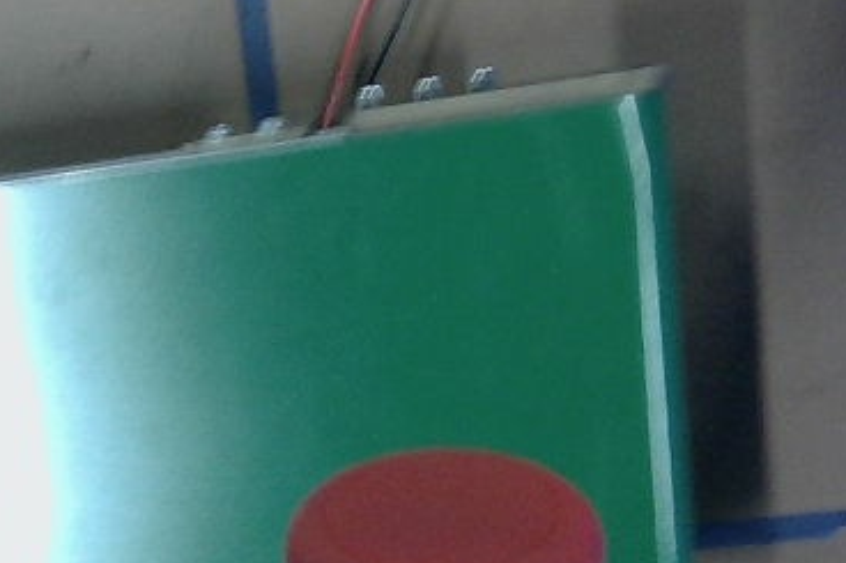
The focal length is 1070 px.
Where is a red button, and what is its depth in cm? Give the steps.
Position in the image: (440, 550)
Edges: (288, 552), (603, 552)
Apparent span = 603 − 288 = 315 px
Actual span ≈ 4.1 cm
Depth = focal length × actual span / apparent span = 1070 × 4.1 / 315 = 13.9 cm
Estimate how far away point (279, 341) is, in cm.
29.1
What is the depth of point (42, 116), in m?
0.366
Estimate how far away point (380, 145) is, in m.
0.281
